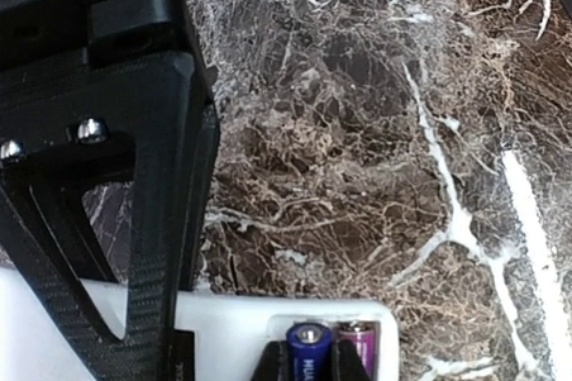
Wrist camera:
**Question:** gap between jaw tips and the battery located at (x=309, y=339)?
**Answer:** Around 1.1 cm.

